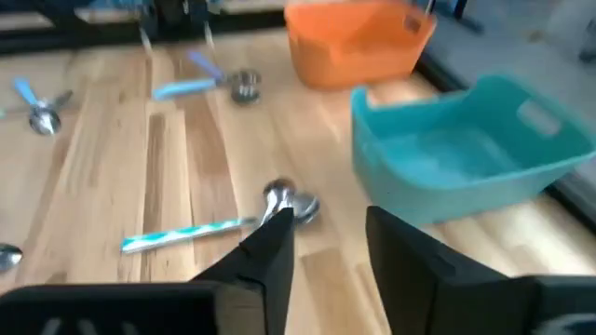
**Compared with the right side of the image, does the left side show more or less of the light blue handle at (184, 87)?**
More

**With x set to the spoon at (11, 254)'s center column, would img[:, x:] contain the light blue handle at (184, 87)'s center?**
Yes

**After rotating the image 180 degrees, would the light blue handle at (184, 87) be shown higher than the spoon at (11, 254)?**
No

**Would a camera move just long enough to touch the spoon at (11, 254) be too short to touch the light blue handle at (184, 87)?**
Yes

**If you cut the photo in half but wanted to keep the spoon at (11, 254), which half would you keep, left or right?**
Left

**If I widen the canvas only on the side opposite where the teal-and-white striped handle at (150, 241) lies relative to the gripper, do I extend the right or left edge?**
Right

